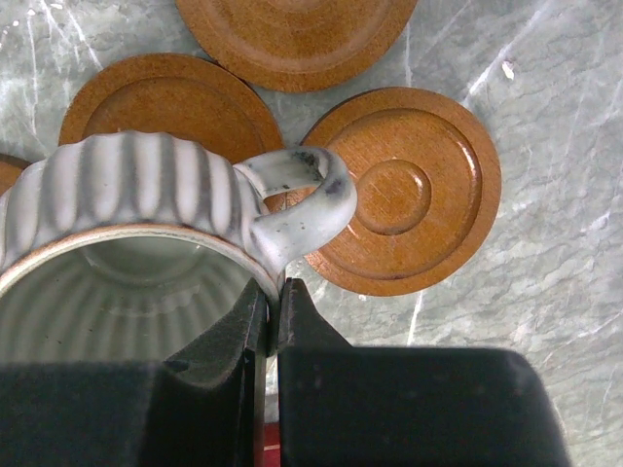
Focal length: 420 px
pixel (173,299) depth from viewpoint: 18 centimetres
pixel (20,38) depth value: 19 centimetres
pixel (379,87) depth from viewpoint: 20 centimetres
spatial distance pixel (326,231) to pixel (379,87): 11 centimetres
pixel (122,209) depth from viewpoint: 10 centimetres
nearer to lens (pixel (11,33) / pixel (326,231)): pixel (326,231)
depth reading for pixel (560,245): 24 centimetres
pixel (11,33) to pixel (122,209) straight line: 15 centimetres
